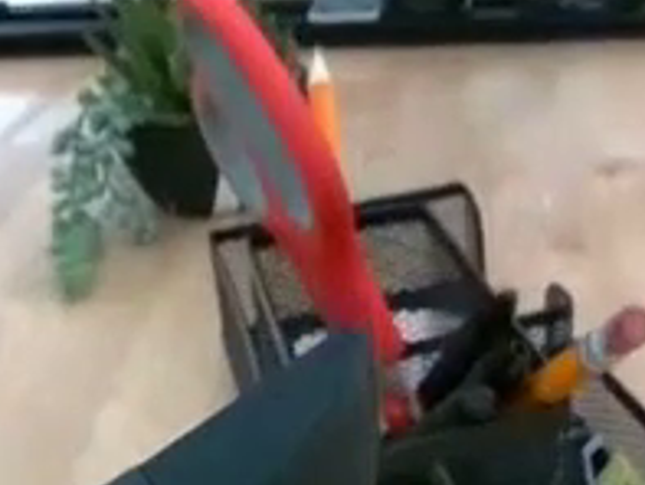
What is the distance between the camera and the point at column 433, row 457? 21.1 centimetres.
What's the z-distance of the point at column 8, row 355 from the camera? 44.7 centimetres.
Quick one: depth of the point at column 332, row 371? 9.6 centimetres.
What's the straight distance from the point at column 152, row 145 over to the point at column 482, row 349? 30.7 centimetres.
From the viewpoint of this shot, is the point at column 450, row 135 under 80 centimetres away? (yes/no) Yes.
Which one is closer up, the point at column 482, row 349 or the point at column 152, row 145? The point at column 482, row 349.
